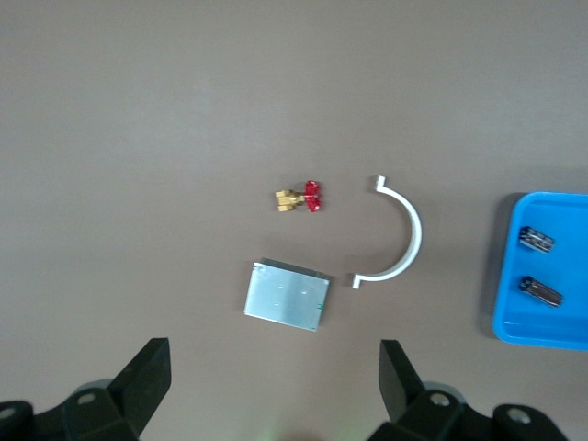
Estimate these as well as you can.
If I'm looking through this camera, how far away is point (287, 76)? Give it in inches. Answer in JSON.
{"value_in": 23.0}
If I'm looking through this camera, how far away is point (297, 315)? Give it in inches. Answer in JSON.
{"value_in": 24.5}
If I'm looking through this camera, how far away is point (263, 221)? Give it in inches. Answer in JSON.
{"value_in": 24.9}
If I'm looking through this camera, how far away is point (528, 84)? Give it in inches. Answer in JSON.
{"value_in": 22.1}
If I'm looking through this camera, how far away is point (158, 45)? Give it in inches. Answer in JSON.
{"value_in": 23.2}
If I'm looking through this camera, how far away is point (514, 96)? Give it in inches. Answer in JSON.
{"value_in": 22.2}
